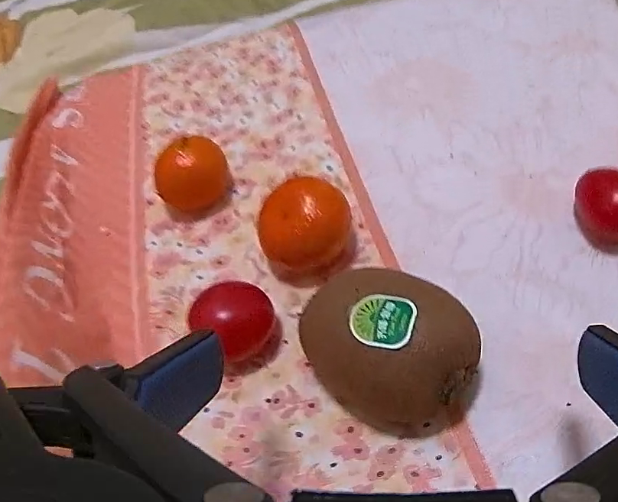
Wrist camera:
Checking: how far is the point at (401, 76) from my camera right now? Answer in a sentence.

The distance between the lens and the point at (401, 76) is 30.9 cm.

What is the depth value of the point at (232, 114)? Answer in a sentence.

The distance from the camera to the point at (232, 114) comes out to 31.7 cm.

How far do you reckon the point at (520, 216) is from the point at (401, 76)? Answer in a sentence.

The distance separating the point at (520, 216) and the point at (401, 76) is roughly 11.8 cm.

